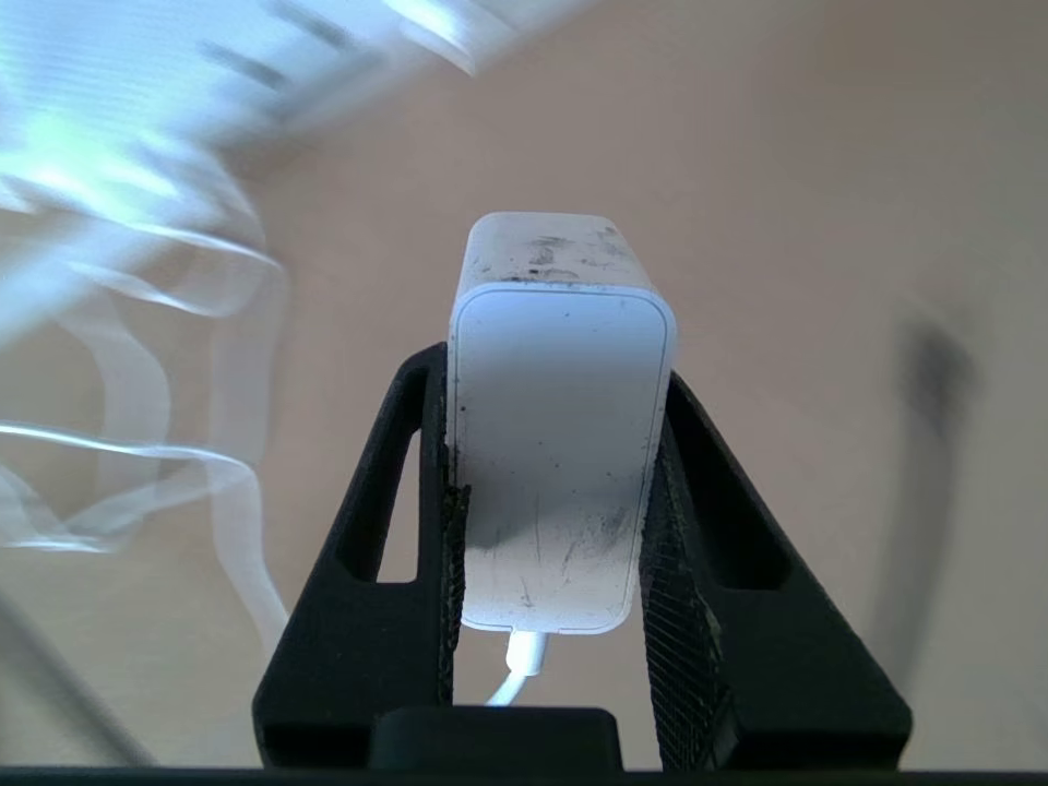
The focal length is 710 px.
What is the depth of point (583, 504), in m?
0.104
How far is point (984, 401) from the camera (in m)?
0.284
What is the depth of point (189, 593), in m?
0.268
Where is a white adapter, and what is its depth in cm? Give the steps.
Pixel: (556, 436)
Edge pixels: (448, 429), (653, 461)
Apparent span = √((653 - 448)² + (461 - 429)²) = 207 px
Physical span ≈ 2.9 cm
Depth = focal length × physical span / apparent span = 710 × 2.9 / 207 = 9.9 cm
